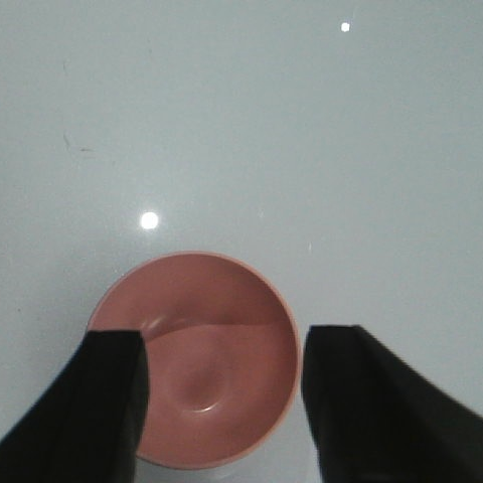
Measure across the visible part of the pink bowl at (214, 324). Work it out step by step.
True span ≈ 13.3 cm
Edges: (164, 256), (242, 455)
Span in pixels = √((242 - 164)² + (455 - 256)²) = 214 px
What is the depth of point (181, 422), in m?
0.32
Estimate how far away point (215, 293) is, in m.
0.35
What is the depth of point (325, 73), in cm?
51.0
